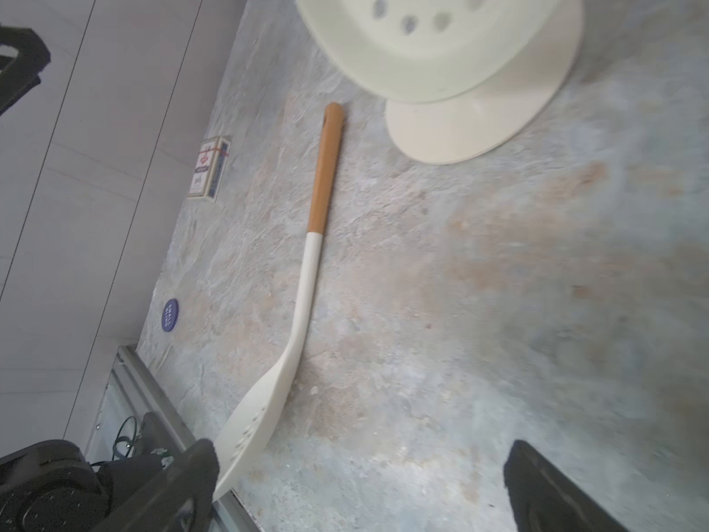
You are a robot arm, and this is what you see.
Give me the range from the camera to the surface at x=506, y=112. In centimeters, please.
Approximately 21 centimeters.
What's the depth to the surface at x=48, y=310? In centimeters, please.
Approximately 50 centimeters.
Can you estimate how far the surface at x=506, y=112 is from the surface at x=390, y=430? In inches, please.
Approximately 9 inches.
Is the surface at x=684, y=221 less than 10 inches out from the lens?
Yes.
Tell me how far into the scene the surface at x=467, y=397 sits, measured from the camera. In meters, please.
Approximately 0.18 meters.
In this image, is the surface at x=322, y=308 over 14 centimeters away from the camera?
Yes.
